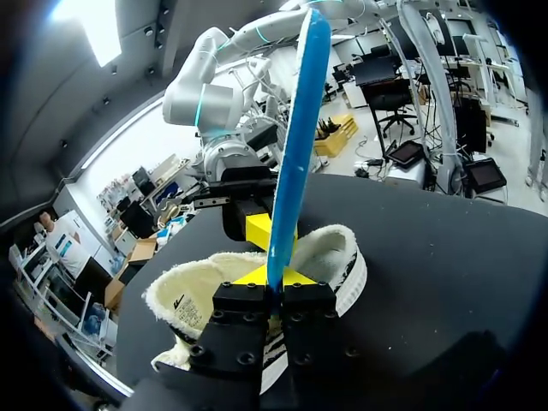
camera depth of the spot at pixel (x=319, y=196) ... 31.2 cm.
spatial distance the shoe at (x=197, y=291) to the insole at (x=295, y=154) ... 12.9 cm.
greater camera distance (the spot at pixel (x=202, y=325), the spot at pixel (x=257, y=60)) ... The spot at pixel (x=257, y=60).
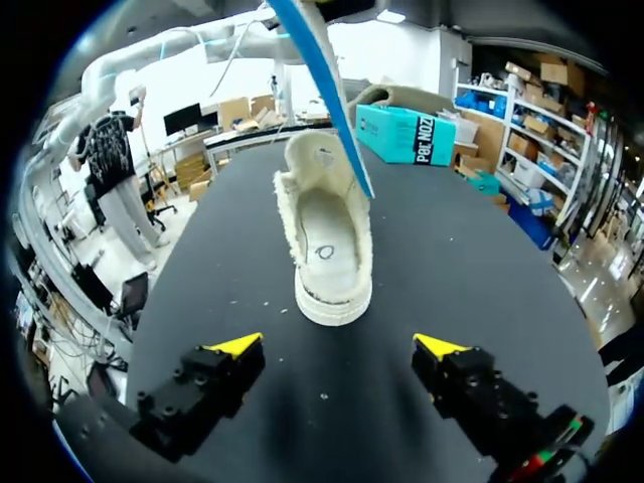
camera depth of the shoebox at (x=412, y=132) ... 46.7 cm.
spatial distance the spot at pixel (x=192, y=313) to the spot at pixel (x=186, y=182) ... 309.0 cm.
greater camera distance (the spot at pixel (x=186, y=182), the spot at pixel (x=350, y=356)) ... The spot at pixel (x=186, y=182).
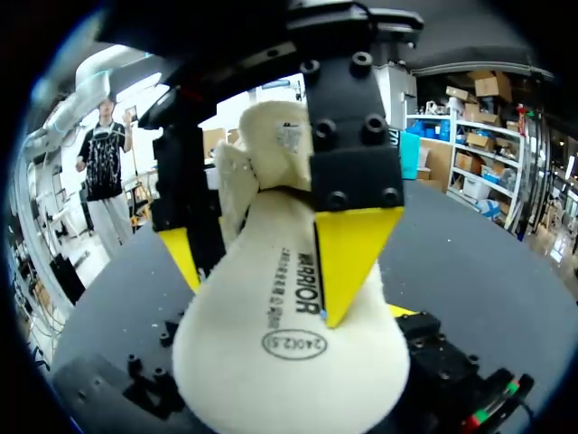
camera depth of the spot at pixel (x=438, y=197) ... 36.0 cm.
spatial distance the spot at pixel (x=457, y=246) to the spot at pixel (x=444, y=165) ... 224.8 cm.
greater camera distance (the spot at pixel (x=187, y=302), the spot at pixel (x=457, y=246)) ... The spot at pixel (x=457, y=246).
